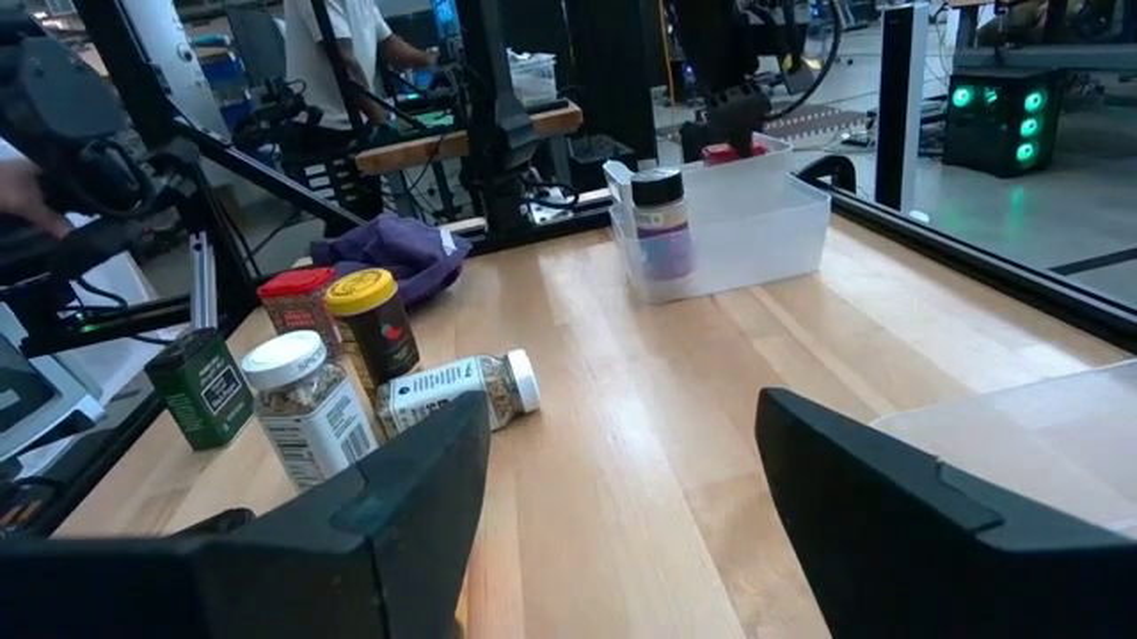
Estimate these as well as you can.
Imagine arms parked at each side of the frame. Which arm, right or left, would need to stretch more to reach the yellow-lidded jar?
A) right B) left
=> A
Rotating the image by a half turn, which half holds the yellow-lidded jar, left or right?
A) left B) right
=> B
